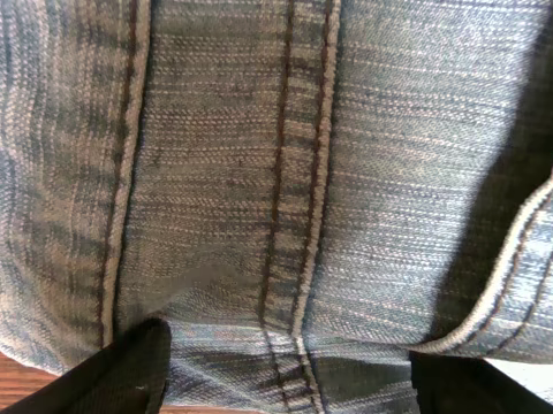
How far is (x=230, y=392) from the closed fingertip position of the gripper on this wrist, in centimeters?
2.6

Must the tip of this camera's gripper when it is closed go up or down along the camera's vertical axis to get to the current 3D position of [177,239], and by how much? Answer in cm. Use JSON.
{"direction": "up", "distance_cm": 2.6}

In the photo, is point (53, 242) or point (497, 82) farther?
point (53, 242)

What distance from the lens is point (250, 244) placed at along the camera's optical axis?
8.7cm

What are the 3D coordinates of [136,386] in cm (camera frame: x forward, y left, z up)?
(7.9, 2.9, -3.7)

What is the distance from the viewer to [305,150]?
0.079 metres

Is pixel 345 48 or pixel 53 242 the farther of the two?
pixel 53 242

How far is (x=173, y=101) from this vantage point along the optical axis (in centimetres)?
8.1

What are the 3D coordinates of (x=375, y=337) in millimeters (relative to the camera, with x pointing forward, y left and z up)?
(86, -23, -31)

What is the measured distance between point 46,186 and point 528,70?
10.7 centimetres

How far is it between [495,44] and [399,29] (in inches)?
0.76

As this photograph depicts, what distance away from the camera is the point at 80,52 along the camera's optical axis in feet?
0.258

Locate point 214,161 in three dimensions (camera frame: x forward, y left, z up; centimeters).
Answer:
(8.3, 1.3, 1.0)

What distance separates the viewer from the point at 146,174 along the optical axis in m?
0.086

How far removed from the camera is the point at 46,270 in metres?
0.096

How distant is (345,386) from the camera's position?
10.0cm

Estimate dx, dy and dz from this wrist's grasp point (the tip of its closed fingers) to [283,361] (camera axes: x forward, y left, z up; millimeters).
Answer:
(4, 2, -7)

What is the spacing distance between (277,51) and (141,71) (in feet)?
0.094

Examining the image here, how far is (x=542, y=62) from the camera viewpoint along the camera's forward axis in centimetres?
7.0

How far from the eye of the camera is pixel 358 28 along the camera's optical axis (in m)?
0.071

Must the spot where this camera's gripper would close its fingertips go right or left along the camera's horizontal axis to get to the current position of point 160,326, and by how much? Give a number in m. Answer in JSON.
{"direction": "left", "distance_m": 0.032}

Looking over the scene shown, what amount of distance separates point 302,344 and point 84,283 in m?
0.056

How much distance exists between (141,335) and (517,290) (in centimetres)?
8.2

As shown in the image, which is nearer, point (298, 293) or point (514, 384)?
point (514, 384)
